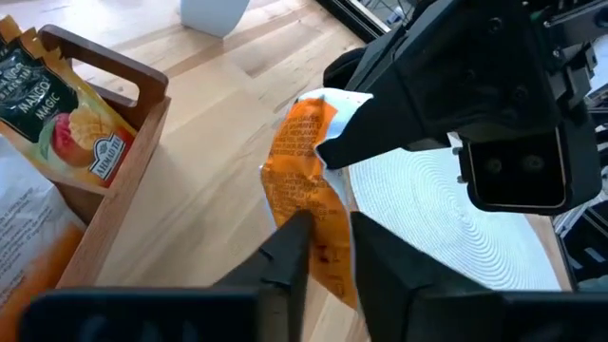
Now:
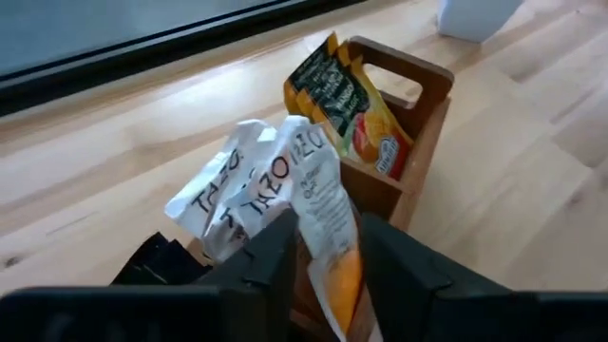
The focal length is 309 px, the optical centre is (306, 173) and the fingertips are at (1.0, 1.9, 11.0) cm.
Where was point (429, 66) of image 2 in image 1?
[140, 67]
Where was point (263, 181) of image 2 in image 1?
out of view
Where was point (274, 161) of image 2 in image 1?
out of view
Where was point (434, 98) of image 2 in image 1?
[152, 98]
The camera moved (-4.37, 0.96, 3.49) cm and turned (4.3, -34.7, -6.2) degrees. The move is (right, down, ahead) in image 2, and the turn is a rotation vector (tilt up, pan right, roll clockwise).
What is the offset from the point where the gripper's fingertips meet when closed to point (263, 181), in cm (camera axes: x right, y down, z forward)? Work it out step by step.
Match in image 1: out of view, so can't triangulate
Estimated depth ≈ 11.3 cm
Right of the camera = (x - centre x) × depth / focal length = (263 - 306) × 11.3 / 309 = -1.6 cm
Down from the camera = (y - centre y) × depth / focal length = (181 - 173) × 11.3 / 309 = 0.3 cm
From the fingertips = (right, down, depth) - fingertips = (-1.6, 0.3, 11.3) - (1.0, 1.9, 11.0) = (-2.6, -1.6, 0.3) cm
Would the fingertips close on that exact spot? maybe
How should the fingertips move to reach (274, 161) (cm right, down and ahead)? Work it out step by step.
Match in image 1: out of view, so can't triangulate
Estimated depth ≈ 11.7 cm
Right of the camera = (x - centre x) × depth / focal length = (274 - 306) × 11.7 / 309 = -1.2 cm
Down from the camera = (y - centre y) × depth / focal length = (161 - 173) × 11.7 / 309 = -0.5 cm
From the fingertips = (right, down, depth) - fingertips = (-1.2, -0.5, 11.7) - (1.0, 1.9, 11.0) = (-2.2, -2.4, 0.7) cm
Would the fingertips close on that exact spot? no
